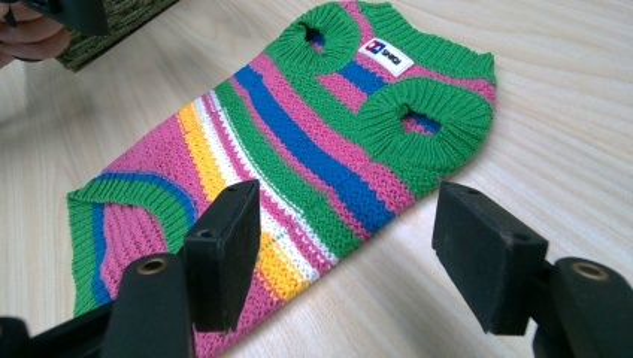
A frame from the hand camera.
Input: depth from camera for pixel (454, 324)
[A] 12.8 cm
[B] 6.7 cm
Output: A
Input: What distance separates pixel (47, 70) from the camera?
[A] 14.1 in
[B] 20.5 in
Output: A
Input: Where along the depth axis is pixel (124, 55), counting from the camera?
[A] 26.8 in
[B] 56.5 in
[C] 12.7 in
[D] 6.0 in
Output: C
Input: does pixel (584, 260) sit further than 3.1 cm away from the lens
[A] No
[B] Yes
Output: B
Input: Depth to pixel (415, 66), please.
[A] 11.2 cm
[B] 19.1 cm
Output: B
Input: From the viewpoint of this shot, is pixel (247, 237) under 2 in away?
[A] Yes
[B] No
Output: B
